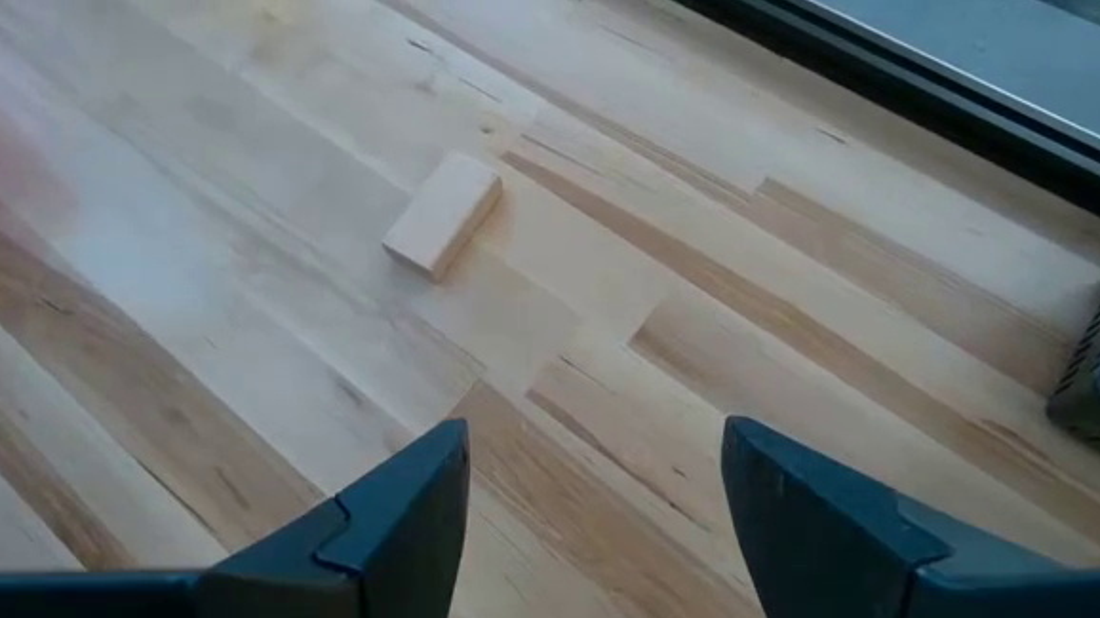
Query: The tan block: how long?
Result: The overall length of the tan block works out to 62 mm.
Query: Ignore everything else; how wide is the tan block?
Result: To grasp the tan block, the gripper must open about 35 mm.
